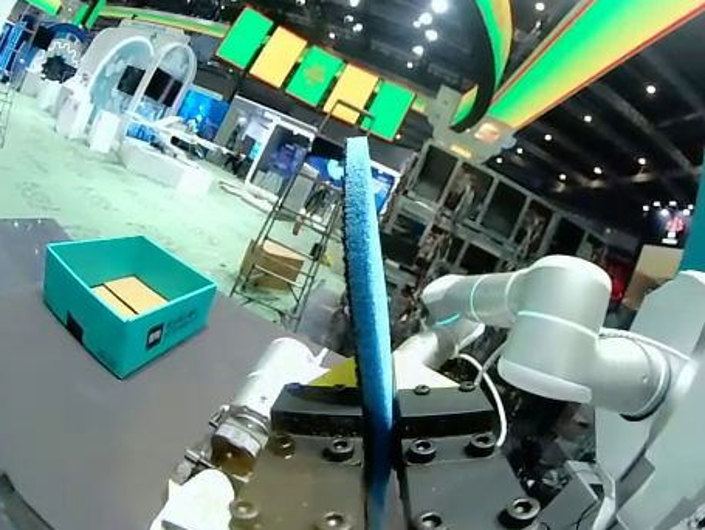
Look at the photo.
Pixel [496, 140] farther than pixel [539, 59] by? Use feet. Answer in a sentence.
Pixel [496, 140] is 7.9 ft farther back.
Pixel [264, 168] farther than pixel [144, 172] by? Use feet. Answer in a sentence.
Pixel [264, 168] is 6.5 ft farther back.
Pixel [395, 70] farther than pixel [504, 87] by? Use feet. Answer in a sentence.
Pixel [395, 70] is 5.6 ft farther back.
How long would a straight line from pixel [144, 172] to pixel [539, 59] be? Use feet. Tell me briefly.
roughly 22.4 ft
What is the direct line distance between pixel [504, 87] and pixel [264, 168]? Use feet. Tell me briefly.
Approximately 17.0 ft.
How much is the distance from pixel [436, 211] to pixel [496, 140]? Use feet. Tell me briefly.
approx 16.7 ft
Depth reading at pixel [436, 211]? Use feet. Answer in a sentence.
It's about 7.3 ft away.
